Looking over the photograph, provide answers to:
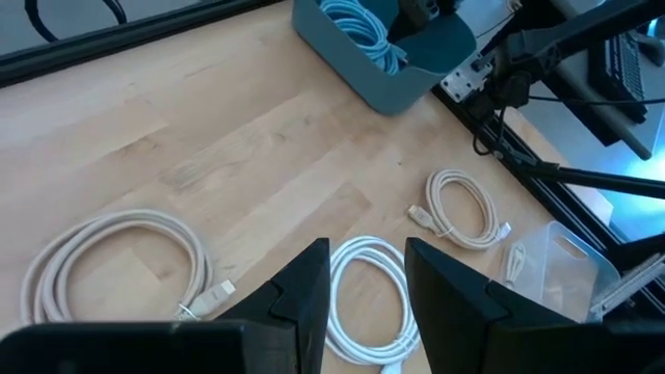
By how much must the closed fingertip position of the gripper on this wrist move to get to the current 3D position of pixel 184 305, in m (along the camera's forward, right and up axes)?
(0.196, -0.148, -0.086)

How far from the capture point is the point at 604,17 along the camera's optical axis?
458 mm

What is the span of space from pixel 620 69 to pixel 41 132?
3.538 feet

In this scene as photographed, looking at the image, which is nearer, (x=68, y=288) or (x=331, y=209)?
(x=68, y=288)

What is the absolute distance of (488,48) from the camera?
2.596 feet

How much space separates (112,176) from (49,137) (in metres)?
0.070

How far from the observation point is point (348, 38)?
0.472 m

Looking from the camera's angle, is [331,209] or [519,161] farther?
[519,161]

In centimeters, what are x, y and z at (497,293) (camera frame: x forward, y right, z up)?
(6.8, 3.3, -2.1)

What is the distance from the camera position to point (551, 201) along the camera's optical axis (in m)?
0.603

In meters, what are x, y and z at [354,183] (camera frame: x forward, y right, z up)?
(0.461, 0.027, 0.010)

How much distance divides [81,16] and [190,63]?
1255mm

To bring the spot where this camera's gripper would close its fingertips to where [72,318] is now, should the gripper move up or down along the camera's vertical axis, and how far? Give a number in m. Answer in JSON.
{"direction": "down", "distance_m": 0.087}

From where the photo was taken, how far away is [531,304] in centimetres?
6.4

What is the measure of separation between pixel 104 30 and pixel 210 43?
0.403 feet

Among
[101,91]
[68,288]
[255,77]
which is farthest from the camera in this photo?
[255,77]

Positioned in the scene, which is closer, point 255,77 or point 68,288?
point 68,288

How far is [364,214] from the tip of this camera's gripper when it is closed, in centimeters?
33.7

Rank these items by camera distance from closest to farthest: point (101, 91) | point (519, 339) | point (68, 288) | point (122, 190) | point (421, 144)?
point (519, 339) < point (68, 288) < point (122, 190) < point (101, 91) < point (421, 144)

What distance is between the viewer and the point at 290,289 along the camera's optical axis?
0.071m

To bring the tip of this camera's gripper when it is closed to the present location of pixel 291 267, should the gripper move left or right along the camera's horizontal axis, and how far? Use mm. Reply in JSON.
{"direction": "left", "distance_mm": 21}

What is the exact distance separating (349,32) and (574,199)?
515 millimetres

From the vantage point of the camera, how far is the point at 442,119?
60.0 centimetres

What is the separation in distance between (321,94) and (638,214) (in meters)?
0.687

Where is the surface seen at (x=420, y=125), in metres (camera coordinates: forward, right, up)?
(0.570, 0.144, 0.111)

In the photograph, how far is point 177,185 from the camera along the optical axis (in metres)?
0.362

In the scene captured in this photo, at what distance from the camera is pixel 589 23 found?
0.469 m
